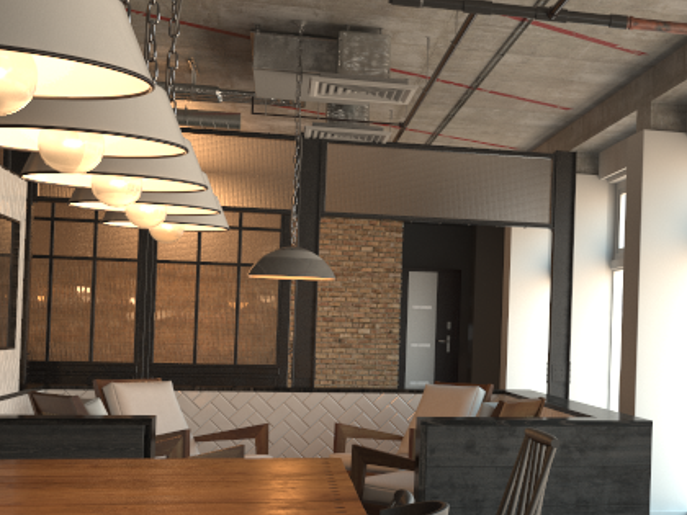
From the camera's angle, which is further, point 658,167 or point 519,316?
point 519,316

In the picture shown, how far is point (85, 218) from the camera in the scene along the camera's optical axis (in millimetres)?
12037

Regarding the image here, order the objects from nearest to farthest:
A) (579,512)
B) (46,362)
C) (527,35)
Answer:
1. (579,512)
2. (527,35)
3. (46,362)

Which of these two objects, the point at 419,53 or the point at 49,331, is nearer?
the point at 419,53

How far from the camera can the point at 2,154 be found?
36.1 feet

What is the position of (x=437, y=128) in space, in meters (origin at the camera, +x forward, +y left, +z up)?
(12.75, -0.85, 1.18)

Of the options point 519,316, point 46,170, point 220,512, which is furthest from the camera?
point 519,316

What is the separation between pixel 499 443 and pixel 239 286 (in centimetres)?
549

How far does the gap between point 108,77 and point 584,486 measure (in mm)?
5259

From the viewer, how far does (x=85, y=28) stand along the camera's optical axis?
5.70ft

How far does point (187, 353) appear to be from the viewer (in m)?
12.0

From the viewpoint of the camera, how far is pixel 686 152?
9.15 m

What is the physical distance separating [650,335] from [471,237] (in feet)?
29.2

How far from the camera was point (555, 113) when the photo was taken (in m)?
11.4

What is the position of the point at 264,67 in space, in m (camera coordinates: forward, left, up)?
(9.07, 0.45, 1.18)

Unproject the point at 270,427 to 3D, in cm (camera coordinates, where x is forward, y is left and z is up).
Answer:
(1022, 47, -121)

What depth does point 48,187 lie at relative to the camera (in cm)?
1099

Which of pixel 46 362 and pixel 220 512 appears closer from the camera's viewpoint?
pixel 220 512

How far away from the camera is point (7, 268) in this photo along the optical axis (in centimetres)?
878

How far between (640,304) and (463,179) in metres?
2.45

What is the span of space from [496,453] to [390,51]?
2936 millimetres

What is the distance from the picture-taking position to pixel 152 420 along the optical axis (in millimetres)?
6819

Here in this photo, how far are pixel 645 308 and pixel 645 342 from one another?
9.2 inches
